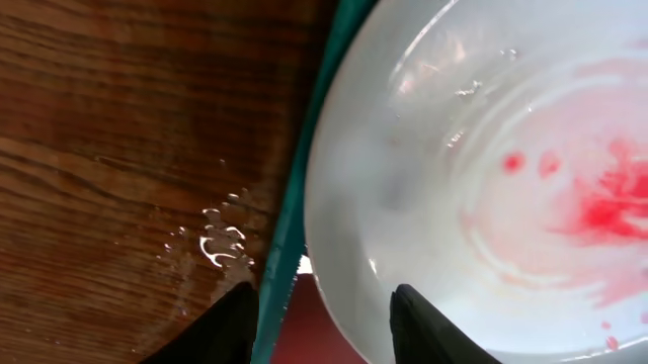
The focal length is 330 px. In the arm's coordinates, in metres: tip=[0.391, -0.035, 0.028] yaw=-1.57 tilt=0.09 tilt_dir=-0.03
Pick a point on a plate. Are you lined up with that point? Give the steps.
Plate: pixel (478, 191)
Spot straight below the gripper: (322, 274)
Error right in the image ≈ 0.052 m
Error up in the image ≈ 0.025 m
Image right, in the arm's axes = (cos(yaw), sin(yaw)) = (cos(-1.57), sin(-1.57)) = (0.001, -1.000)
Image up, in the arm's axes = (-sin(yaw), cos(yaw)) = (1.000, 0.001)
Move = error right × image right + error up × image up = 0.052 × (0.001, -1.000) + 0.025 × (1.000, 0.001) = (0.025, -0.052) m
Goal = tip + move = (0.391, -0.035) + (0.025, -0.052) = (0.416, -0.087) m
Length of the move = √(0.025² + (-0.052)²) = 0.058 m
Lined up (within 0.02 m)? 0.058 ≥ 0.02, so no
